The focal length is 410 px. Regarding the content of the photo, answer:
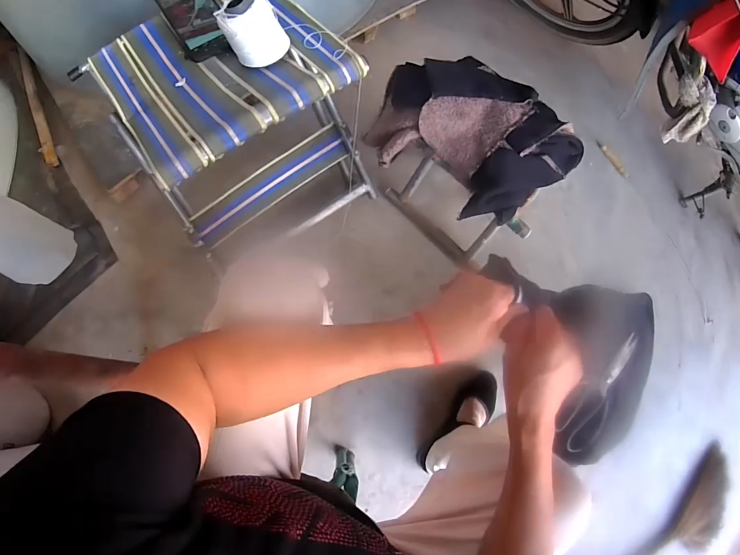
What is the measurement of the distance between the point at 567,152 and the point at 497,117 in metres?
0.142

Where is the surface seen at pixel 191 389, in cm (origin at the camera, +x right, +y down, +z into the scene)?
(-11.7, 7.6, 24.7)

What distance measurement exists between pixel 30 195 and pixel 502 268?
3.285 feet

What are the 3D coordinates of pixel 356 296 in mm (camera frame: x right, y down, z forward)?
(-27, 38, 818)

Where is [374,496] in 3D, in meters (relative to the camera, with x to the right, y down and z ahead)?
(0.031, 0.428, 0.727)

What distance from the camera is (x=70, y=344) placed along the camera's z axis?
68.6 cm

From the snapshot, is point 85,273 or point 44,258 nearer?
point 44,258

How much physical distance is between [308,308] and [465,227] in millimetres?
567

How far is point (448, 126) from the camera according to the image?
60.7cm

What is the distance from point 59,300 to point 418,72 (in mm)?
880

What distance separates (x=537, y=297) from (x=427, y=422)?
1.636 feet

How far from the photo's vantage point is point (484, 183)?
60.5 centimetres

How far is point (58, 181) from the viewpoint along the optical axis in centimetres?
76.7

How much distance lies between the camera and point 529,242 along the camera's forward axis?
865 mm

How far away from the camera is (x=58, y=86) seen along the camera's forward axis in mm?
774

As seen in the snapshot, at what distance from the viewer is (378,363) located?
12.66 inches

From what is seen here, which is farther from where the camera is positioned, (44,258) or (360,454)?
(360,454)

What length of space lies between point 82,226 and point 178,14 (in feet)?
1.870

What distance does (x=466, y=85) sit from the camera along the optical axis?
0.584m

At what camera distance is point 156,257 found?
769 millimetres
